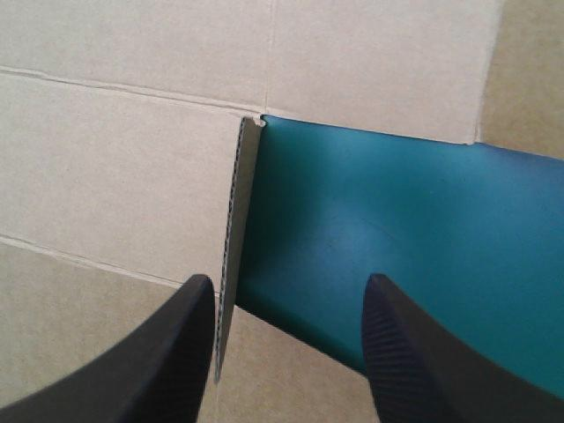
The distance from the camera to pixel (44, 25) comes out to 0.251 m.
The actual distance between pixel (388, 126) and pixel (408, 168) is close to 0.022 m.
The distance from the camera to pixel (419, 262) is 0.212 m.
The real-world distance between pixel (244, 75) and pixel (437, 77) is approximately 0.094 m.
The distance from the camera to pixel (437, 77) comes out to 0.200 m.
In camera coordinates, pixel (408, 168) has a depth of 0.208 m.
Relative to the camera, pixel (388, 126) sits at a depth of 0.208 m.
The distance from the camera to pixel (244, 75) comes out to 0.224 m.
